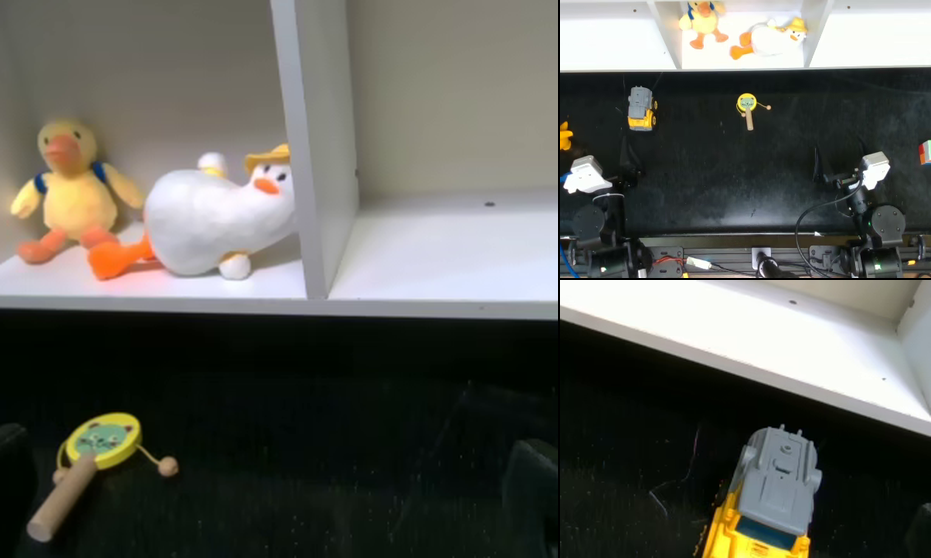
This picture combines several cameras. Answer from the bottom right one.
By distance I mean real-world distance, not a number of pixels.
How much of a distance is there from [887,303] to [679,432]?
0.262 m

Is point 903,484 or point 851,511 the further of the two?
point 903,484

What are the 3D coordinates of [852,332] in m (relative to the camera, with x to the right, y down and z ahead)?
(0.099, -0.081, 0.402)

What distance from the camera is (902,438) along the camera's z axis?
45.6 centimetres

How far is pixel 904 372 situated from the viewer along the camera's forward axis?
35.9 centimetres

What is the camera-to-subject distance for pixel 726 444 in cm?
36.8

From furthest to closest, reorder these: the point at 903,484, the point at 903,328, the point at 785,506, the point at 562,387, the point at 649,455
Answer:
1. the point at 903,328
2. the point at 903,484
3. the point at 562,387
4. the point at 649,455
5. the point at 785,506

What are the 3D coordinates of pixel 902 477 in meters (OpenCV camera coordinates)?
(0.141, 0.052, 0.403)

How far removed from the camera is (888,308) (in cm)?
45.5

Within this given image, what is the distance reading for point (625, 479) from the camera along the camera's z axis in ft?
0.984

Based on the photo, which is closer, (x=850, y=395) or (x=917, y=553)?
(x=917, y=553)

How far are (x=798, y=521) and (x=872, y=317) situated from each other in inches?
11.42

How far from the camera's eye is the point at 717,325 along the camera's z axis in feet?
1.090

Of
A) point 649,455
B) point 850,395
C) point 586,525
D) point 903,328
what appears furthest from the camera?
point 903,328

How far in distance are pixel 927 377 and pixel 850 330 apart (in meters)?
0.093

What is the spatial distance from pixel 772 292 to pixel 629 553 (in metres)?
0.300

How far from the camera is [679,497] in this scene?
0.992 ft

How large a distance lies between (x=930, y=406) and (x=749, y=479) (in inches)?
6.06

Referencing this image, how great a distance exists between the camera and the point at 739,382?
1.476 feet

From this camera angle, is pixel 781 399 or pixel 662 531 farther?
pixel 781 399

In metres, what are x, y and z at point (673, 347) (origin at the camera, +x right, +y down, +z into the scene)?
(-0.052, -0.052, 0.295)

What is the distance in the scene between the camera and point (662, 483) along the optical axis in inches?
12.12

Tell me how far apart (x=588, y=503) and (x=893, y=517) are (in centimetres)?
24.0
